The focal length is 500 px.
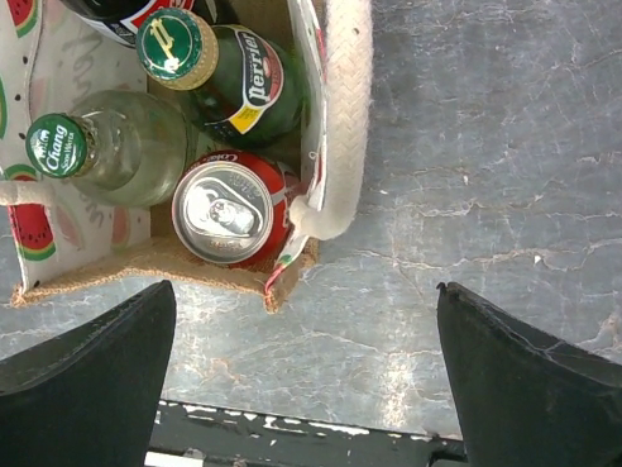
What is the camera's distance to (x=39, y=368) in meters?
0.085

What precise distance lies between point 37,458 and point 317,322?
0.311 metres

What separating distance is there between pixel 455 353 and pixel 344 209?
50 millimetres

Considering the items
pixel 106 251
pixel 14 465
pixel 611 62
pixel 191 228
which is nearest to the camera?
pixel 14 465

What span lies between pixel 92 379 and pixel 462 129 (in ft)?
1.032

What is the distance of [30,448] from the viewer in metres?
0.075

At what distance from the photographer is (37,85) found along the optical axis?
25.4 cm

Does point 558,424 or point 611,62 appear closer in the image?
point 558,424

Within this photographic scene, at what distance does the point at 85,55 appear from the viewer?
0.289 metres

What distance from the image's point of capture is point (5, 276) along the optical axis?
1.304 ft

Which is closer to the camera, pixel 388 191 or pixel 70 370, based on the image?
pixel 70 370

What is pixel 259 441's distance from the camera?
39.8 cm

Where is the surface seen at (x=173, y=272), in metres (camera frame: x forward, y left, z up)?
(0.231, 0.064, -0.018)

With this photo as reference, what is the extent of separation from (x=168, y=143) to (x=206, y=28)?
3.62 inches

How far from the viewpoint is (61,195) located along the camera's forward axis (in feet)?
0.881

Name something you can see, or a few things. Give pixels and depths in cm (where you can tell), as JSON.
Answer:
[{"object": "rope handle", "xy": [343, 91]}, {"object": "red can", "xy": [229, 224], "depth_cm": 25.6}]

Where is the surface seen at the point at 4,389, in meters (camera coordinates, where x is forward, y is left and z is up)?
(0.074, 0.047, -0.024)

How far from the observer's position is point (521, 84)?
1.130 ft
